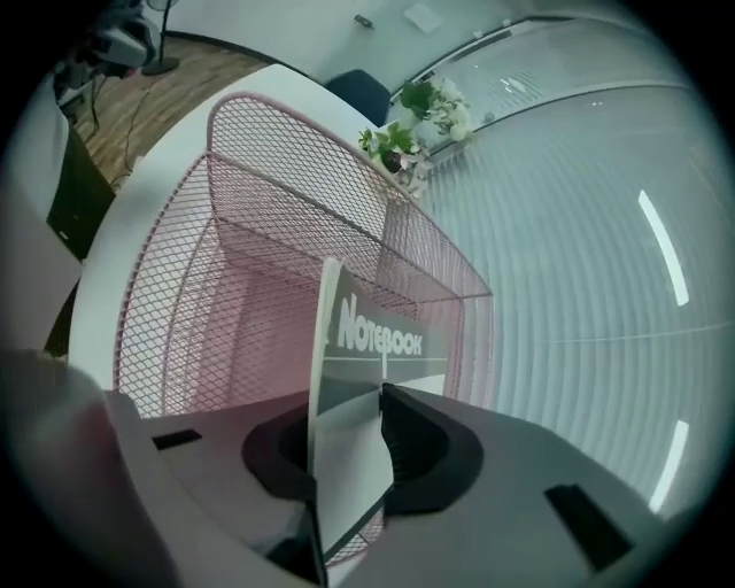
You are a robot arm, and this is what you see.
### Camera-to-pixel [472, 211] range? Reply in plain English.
I'd estimate 31.5 centimeters.

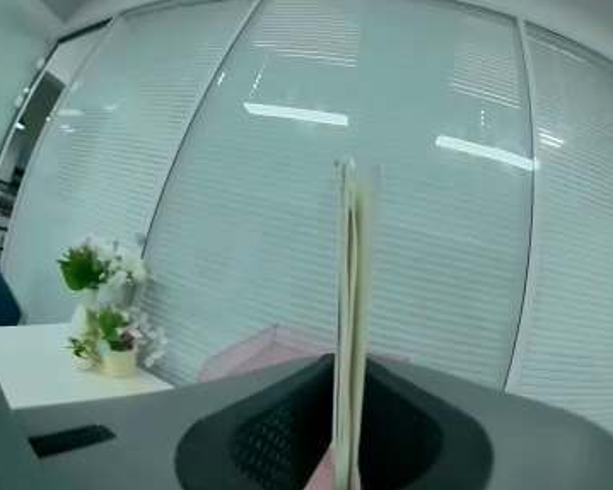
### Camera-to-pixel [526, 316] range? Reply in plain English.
I'd estimate 52.5 centimeters.

